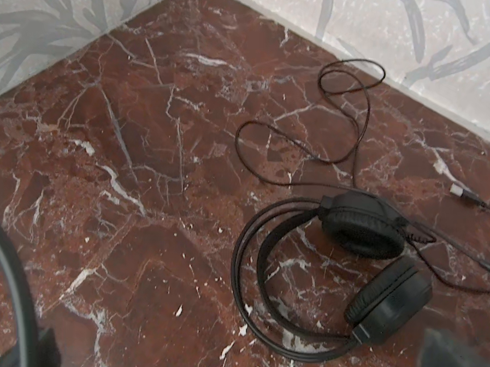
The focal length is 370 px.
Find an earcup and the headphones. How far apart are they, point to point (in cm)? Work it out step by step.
Earcup: pixel (402, 269), depth ≈ 40.1 cm
Headphones: pixel (362, 221), depth ≈ 43.7 cm
Difference in the image plane ≈ 5.1 cm
Depth difference = 43.7 - 40.1 = 3.6 cm
Straight-line distance = sqrt(difference in the image plane^2 + depth difference^2) = sqrt(5.1^2 + 3.6^2) = 6.2 cm
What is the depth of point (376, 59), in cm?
73.8
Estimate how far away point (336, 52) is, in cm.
76.8
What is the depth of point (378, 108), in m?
0.667
